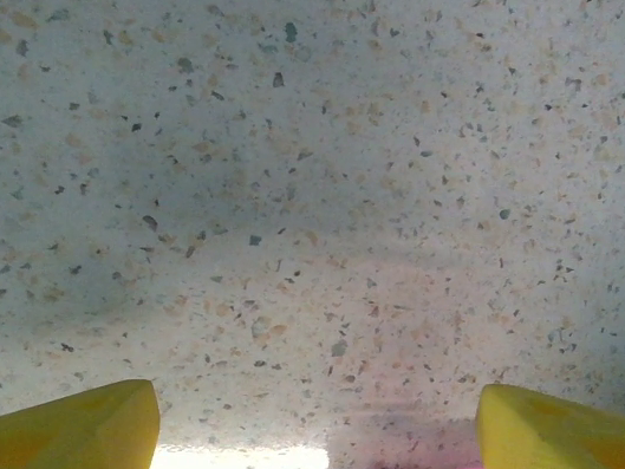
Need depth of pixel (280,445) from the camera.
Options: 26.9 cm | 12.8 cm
12.8 cm
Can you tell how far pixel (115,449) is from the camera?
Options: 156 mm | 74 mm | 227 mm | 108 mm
74 mm
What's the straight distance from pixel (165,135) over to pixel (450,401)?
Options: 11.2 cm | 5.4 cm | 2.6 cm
11.2 cm
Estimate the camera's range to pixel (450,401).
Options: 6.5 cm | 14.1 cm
14.1 cm
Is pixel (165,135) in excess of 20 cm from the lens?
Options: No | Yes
No
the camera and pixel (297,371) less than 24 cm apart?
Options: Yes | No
Yes
